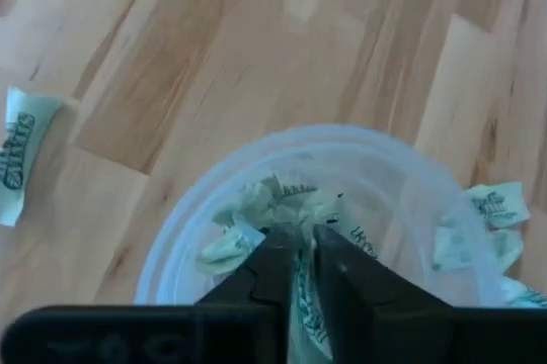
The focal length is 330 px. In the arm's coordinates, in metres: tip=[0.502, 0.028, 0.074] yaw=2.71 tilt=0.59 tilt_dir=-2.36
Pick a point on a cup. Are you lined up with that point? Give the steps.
Cup: at (193, 237)
Going straight down, the gripper lands at: (305, 242)
Gap right in the picture ≈ -0.037 m
Gap up in the picture ≈ 0.005 m
Picture right, in the arm's axes = (cos(yaw), sin(yaw)) = (cos(2.71), sin(2.71)) = (-0.908, 0.418)
Picture up, in the arm's axes = (-sin(yaw), cos(yaw)) = (-0.418, -0.908)
Move = gap right · picture right + gap up · picture up = -0.037 · (-0.908, 0.418) + 0.005 · (-0.418, -0.908) = (0.032, -0.020) m
Target = tip + move = (0.502, 0.028) + (0.032, -0.020) = (0.534, 0.008) m
Distance to move = √(0.032² + (-0.020)²) = 0.038 m
Lined up (within 0.02 m)? 0.038 ≥ 0.02, so no
